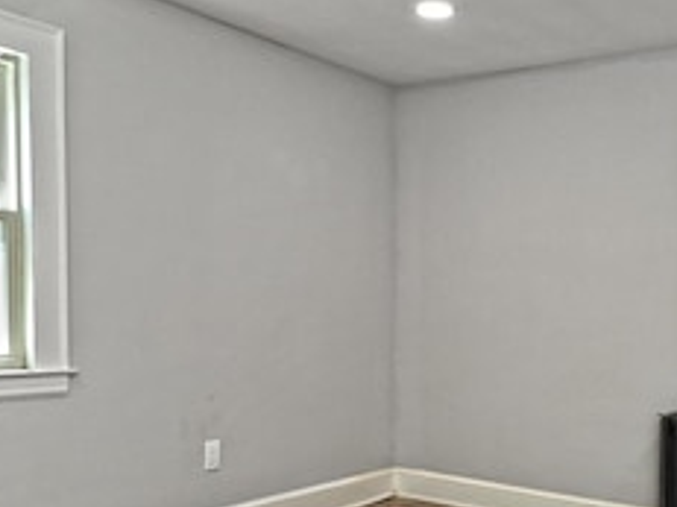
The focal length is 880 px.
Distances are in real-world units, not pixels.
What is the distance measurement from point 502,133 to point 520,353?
126 centimetres

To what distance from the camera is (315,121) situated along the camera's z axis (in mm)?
5039

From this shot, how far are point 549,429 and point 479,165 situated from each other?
62.3 inches

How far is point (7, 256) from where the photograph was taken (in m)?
3.61

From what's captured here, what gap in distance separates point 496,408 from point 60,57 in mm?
2946

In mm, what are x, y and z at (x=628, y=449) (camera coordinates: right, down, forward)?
(1544, 1043, 4495)

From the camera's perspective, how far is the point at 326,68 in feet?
16.9

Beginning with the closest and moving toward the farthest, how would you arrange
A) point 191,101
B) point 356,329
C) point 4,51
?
point 4,51 → point 191,101 → point 356,329

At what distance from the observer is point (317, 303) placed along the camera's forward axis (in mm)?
4996

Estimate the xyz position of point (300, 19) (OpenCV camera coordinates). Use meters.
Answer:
(-0.17, -1.07, 4.34)

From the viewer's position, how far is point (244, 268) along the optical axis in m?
4.55

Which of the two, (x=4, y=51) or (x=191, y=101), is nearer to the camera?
(x=4, y=51)

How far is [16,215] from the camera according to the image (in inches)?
142

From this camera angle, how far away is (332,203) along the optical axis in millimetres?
5137

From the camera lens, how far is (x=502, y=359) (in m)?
5.04

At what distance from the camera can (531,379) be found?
491 centimetres

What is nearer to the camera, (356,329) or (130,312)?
(130,312)

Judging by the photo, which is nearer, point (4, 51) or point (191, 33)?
point (4, 51)

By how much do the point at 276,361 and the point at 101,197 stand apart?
53.1 inches

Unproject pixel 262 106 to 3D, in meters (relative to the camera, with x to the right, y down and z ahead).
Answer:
(-0.38, -0.73, 4.70)

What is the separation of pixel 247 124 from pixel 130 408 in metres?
1.57

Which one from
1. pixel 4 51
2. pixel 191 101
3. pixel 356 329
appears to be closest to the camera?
pixel 4 51

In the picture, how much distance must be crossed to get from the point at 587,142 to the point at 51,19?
2.71 m
